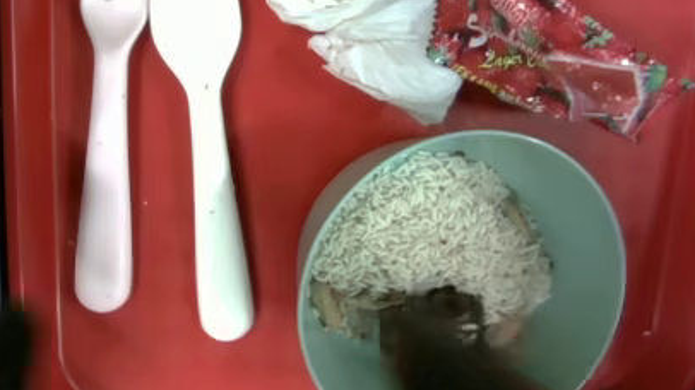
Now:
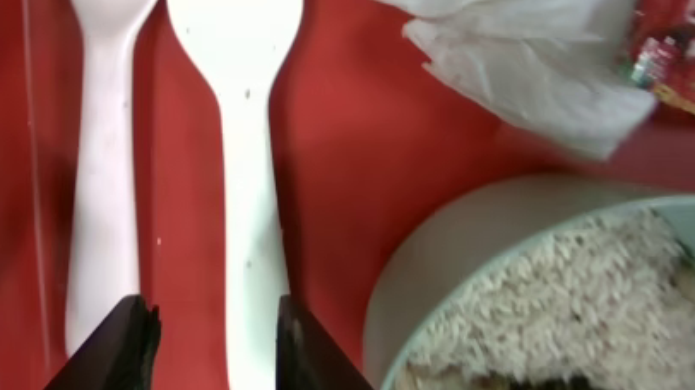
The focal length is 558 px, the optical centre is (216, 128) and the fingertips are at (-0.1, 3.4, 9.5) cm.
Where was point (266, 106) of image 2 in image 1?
[220, 96]
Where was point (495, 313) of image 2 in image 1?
[388, 244]
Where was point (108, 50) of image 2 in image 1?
[111, 59]
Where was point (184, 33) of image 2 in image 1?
[162, 47]
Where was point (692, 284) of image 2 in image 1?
[516, 214]
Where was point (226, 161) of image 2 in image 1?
[193, 135]
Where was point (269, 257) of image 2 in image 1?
[226, 204]
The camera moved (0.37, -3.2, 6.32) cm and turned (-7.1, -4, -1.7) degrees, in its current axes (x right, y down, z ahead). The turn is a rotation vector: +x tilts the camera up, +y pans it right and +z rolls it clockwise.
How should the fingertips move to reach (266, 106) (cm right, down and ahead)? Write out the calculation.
Match in image 1: (220, 96)
Lens distortion: small
With the camera's turn undone = (220, 96) rotated by (7.1, 4, 1.7) degrees = (261, 26)
Parallax in y = 26 - 106 = -80 px
Pixels from centre = 26 - 128 = -102 px
Depth = (focal length · move down - pixels from centre · move ahead) / parallax = (558 · (-3.2) - (-102) · 6.32) / (-80) = (-1785.6 - (-644.64)) / (-80) = -1140.96 / (-80) = 14.3 cm
Right of the camera = (x - centre x) · depth / focal length = (266 - 216) · 14.3 / 558 = 1.3 cm
Down from the camera = (y - centre y) · depth / focal length = (106 - 128) · 14.3 / 558 = -0.6 cm
From the fingertips = (right, down, depth) - fingertips = (1.3, -0.6, 14.3) - (-0.1, 3.4, 9.5) = (1.4, -4.0, 4.8) cm
Would closing now pinch that exact spot? no
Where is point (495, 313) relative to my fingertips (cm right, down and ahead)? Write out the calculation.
Match in image 1: (388, 244)
Lens distortion: small
With the camera's turn undone = (388, 244) rotated by (7.1, 4, 1.7) degrees = (425, 181)
Parallax in y = 181 - 313 = -132 px
Pixels from centre = 181 - 128 = 53 px
Depth = (focal length · move down - pixels from centre · move ahead) / parallax = (558 · (-3.2) - 53 · 6.32) / (-132) = (-1785.6 - 334.96) / (-132) = -2120.56 / (-132) = 16.1 cm
Right of the camera = (x - centre x) · depth / focal length = (495 - 216) · 16.1 / 558 = 8.1 cm
Down from the camera = (y - centre y) · depth / focal length = (313 - 128) · 16.1 / 558 = 5.3 cm
From the fingertips = (right, down, depth) - fingertips = (8.1, 5.3, 16.1) - (-0.1, 3.4, 9.5) = (8.2, 1.9, 6.6) cm
Would closing now pinch that exact spot? no
